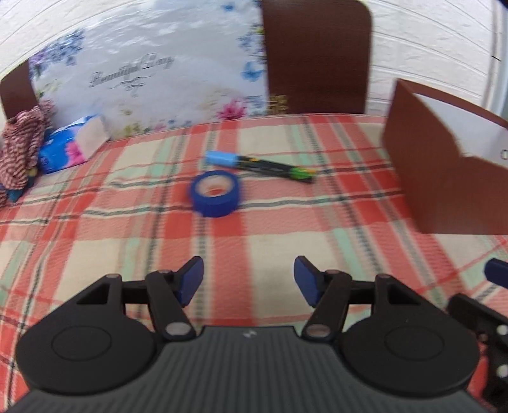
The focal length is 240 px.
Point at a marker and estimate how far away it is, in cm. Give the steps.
Location: (258, 164)
Opposite edges: (204, 155), (314, 176)
Span in the image = √((314 - 204)² + (176 - 155)²) = 112 px
Actual span ≈ 14.3 cm
Distance from the camera = focal length · actual span / span in the image = 240 · 14.3 / 112 = 30.6 cm
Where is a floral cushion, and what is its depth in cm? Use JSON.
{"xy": [150, 70], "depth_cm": 35.0}
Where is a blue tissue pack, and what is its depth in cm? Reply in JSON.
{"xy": [68, 148], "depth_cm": 32.9}
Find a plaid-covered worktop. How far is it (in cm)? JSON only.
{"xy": [270, 242], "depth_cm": 21.8}
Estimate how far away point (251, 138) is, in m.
0.35
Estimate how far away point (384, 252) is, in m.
0.20
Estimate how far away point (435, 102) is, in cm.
25.2
